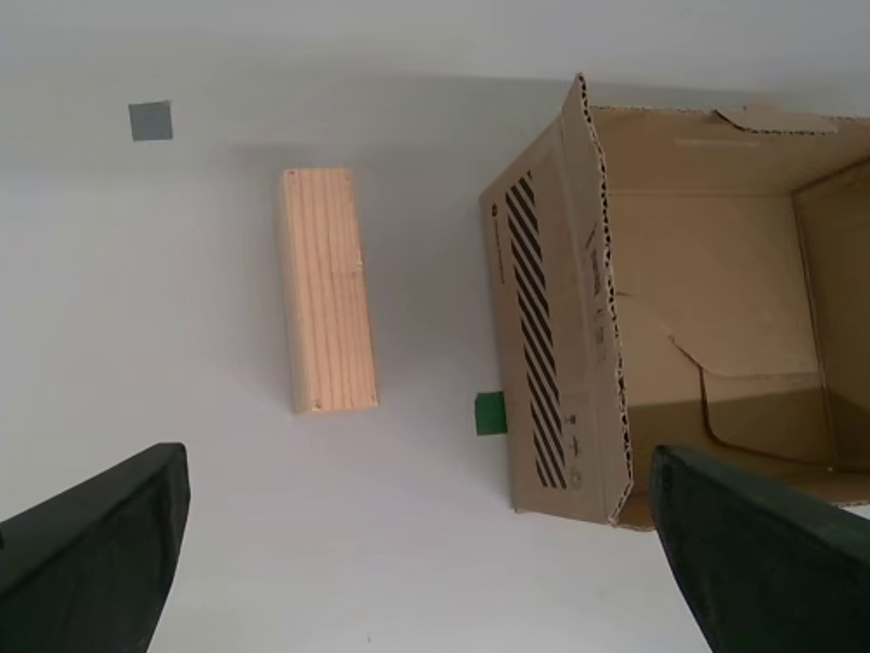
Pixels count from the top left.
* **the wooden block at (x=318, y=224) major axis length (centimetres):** 12.4
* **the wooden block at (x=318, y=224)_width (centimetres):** 4.0
